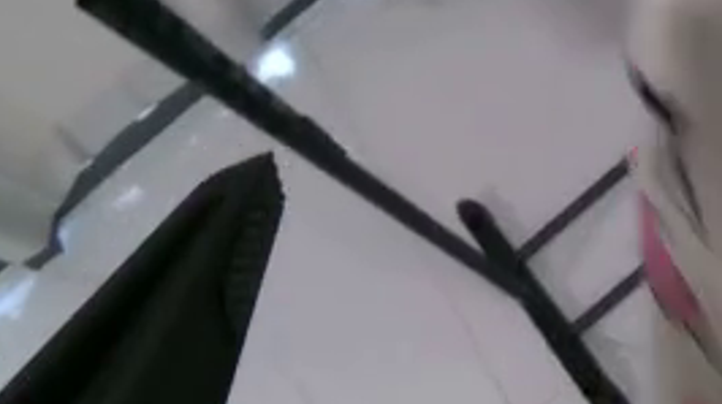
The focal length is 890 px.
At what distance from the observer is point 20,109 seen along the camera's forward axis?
1.669 m

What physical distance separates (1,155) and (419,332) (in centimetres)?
86.0

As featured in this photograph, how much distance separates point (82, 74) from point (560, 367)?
1.008 metres

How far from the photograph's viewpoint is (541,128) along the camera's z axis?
4.240 feet

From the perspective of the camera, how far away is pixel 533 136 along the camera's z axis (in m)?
1.297

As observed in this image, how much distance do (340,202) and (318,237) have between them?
0.066 meters

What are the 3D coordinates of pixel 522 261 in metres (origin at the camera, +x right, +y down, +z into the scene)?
(0.231, 0.085, 1.216)

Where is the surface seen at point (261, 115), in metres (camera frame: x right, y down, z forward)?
(-0.076, -0.072, 0.762)

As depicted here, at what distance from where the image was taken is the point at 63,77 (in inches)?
65.13

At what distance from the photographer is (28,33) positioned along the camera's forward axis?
1.568 metres

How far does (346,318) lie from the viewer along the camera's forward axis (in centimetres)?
135.5

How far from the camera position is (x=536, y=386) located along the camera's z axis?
113.8cm

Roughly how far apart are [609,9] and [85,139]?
0.989 metres

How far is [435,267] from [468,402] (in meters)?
0.214

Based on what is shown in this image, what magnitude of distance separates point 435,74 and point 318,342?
46.9 cm

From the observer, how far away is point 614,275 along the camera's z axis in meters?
1.136

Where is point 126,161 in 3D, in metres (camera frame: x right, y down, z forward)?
(-0.420, -0.075, 1.760)

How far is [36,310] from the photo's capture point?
1743 mm
